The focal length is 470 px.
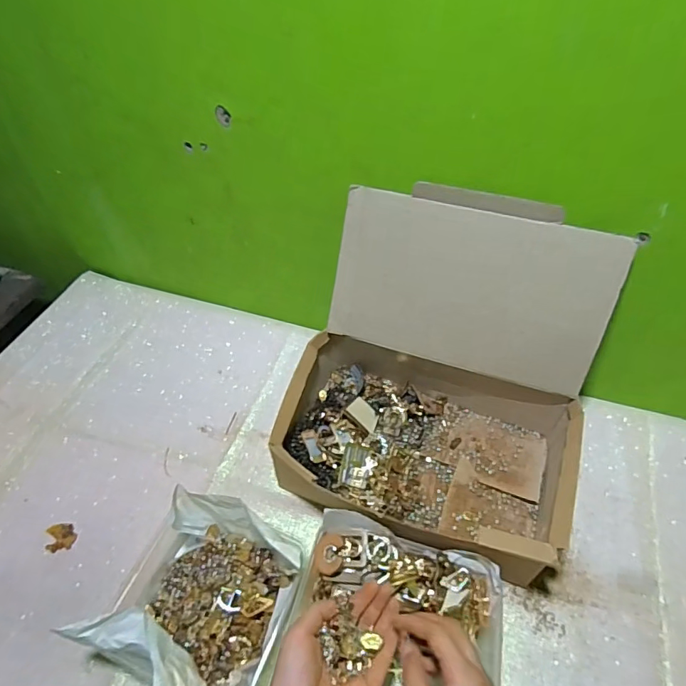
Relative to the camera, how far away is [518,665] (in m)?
0.486

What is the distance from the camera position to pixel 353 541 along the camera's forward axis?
19.34 inches

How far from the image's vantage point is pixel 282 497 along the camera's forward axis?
1.967 ft

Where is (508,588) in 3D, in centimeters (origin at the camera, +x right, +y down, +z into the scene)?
(18.3, 27.1, 53.1)

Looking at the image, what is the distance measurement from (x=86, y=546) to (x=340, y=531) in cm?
31.7

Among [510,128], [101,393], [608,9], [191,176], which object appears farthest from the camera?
[101,393]

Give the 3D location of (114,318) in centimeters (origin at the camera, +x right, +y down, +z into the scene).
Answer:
(-38.2, -4.1, 78.3)

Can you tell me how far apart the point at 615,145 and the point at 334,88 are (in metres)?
0.275

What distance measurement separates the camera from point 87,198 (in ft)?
2.401

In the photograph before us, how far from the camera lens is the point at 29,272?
0.858 meters

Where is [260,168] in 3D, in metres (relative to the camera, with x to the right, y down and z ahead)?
(-0.102, -0.217, 0.582)

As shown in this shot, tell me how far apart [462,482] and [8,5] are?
773mm

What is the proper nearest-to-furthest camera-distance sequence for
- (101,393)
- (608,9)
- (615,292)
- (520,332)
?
(608,9), (615,292), (520,332), (101,393)

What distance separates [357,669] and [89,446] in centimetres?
46.2

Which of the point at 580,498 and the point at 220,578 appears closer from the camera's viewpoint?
the point at 220,578

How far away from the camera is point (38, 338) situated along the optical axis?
2.485 ft

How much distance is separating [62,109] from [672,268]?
770 millimetres

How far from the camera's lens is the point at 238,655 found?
47.6 cm

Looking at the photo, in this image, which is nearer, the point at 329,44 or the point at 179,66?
the point at 329,44

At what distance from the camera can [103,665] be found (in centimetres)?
49.4

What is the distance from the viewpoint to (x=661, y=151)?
0.430 m

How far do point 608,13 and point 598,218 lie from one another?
0.605 ft

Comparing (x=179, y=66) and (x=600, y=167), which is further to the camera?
(x=179, y=66)
